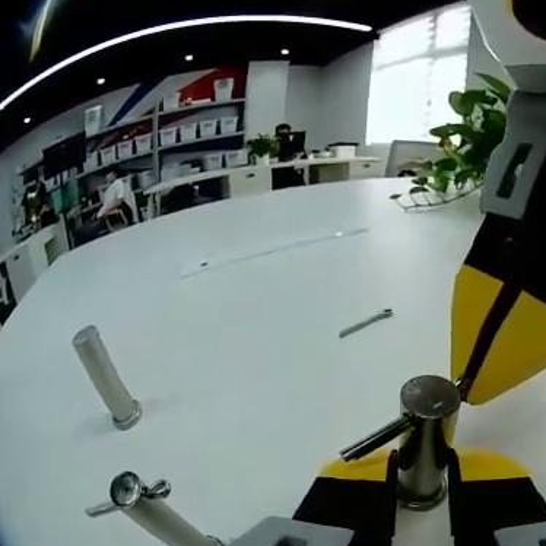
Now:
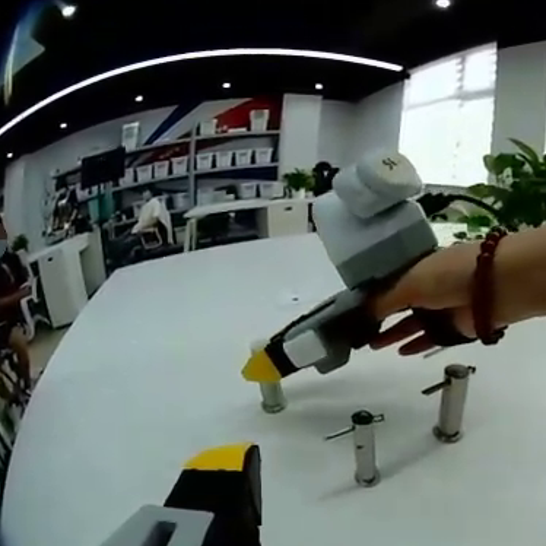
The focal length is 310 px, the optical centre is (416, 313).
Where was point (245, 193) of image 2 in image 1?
[211, 165]
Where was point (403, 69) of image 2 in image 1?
[373, 29]
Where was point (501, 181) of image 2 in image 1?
[470, 122]
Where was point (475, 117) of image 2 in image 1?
[446, 74]
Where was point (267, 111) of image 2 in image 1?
[232, 80]
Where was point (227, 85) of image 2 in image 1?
[189, 57]
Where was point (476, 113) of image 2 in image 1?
[448, 70]
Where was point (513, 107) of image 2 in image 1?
[487, 63]
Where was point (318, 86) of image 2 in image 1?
[285, 52]
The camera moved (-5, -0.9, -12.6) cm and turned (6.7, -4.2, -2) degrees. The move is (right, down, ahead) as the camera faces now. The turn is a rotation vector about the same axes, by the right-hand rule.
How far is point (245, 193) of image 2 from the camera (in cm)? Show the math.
Same point in image 1: (211, 165)
Lens distortion: too large to triangulate
Depth by eye ≈ 407.1 cm
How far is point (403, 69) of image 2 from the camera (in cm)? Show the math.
Same point in image 1: (373, 29)
Lens distortion: too large to triangulate
Depth by eye ≈ 352.3 cm
